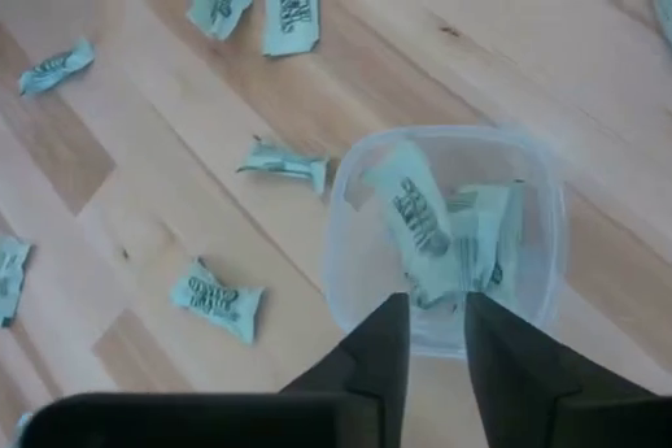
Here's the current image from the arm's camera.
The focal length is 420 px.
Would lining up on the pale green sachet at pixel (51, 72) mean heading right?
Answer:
Nope.
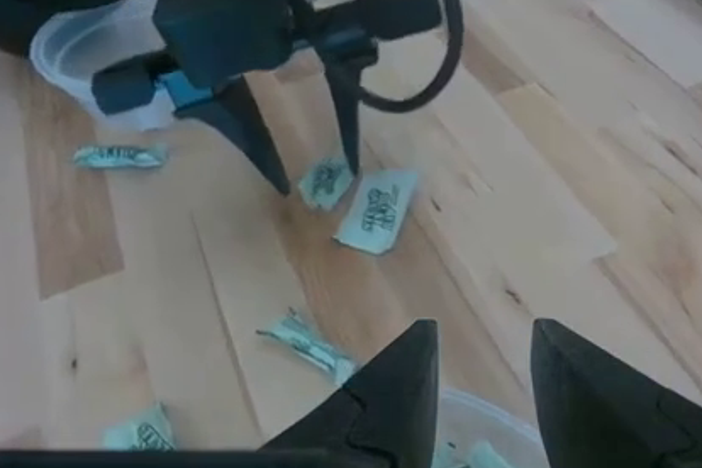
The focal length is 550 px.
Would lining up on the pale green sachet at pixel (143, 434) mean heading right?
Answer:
Nope.
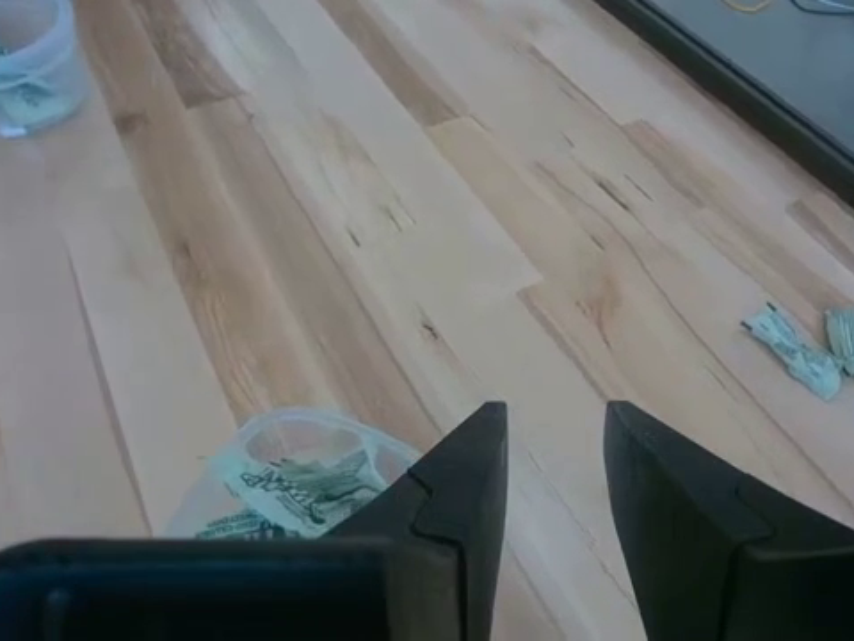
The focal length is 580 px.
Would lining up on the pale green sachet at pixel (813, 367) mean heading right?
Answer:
Yep.
